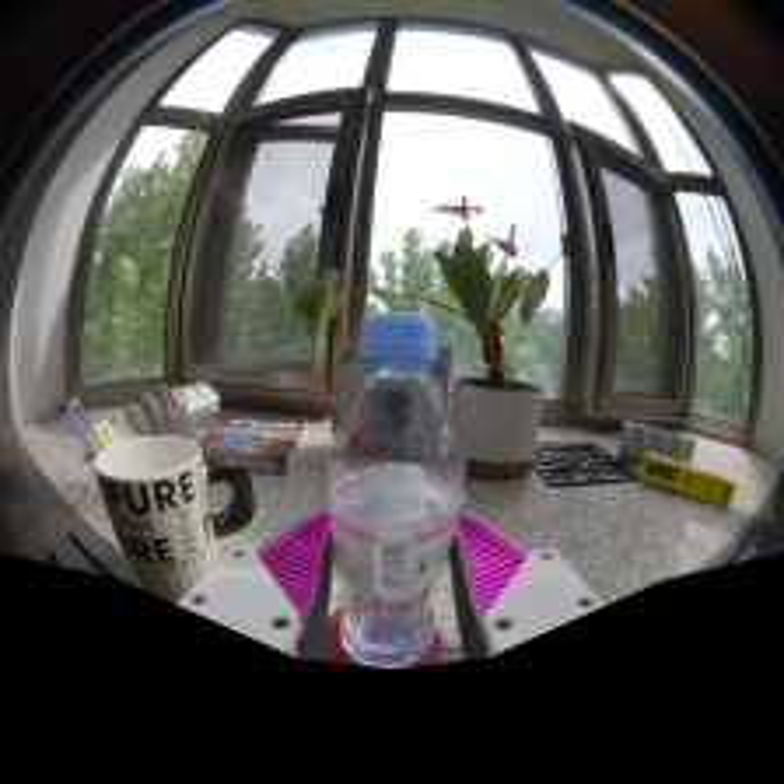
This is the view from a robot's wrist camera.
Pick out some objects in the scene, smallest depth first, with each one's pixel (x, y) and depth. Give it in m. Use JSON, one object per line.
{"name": "potted plant", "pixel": [498, 418], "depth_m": 0.459}
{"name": "book", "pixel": [260, 446], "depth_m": 0.502}
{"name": "black plastic grid", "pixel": [558, 463], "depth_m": 0.536}

